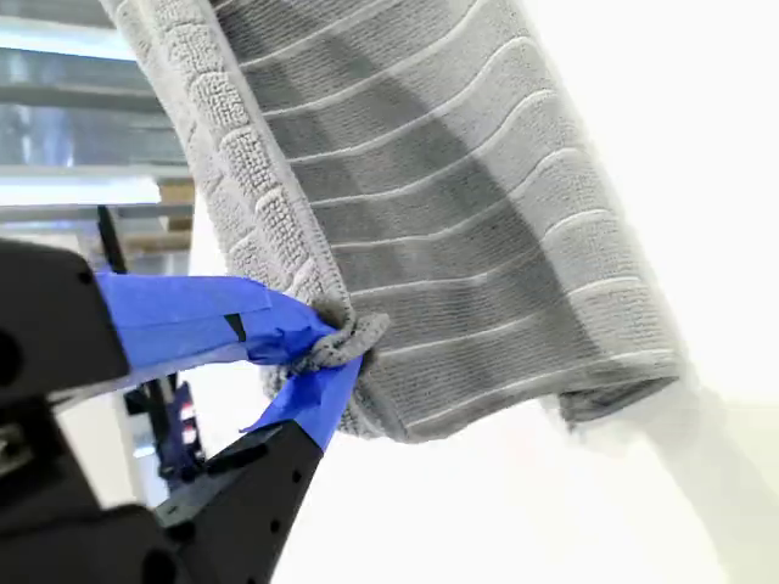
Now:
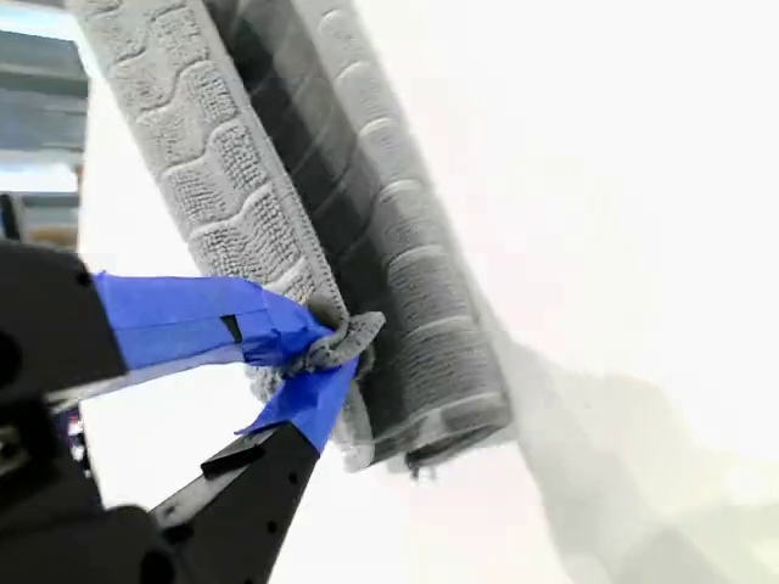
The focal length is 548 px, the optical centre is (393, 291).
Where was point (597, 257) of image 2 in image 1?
out of view
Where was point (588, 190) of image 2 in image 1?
out of view
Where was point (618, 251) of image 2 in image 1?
out of view
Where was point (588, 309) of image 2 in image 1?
out of view
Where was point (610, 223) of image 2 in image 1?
out of view
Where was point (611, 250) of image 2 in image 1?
out of view
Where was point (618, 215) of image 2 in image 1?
out of view
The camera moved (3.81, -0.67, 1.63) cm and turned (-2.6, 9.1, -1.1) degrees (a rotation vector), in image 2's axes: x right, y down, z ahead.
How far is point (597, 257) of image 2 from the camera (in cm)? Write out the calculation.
Same point in image 1: out of view, so can't triangulate
Depth by eye ≈ 13.9 cm
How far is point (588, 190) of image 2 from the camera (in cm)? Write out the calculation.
Same point in image 1: out of view, so can't triangulate
Depth by eye ≈ 13.9 cm
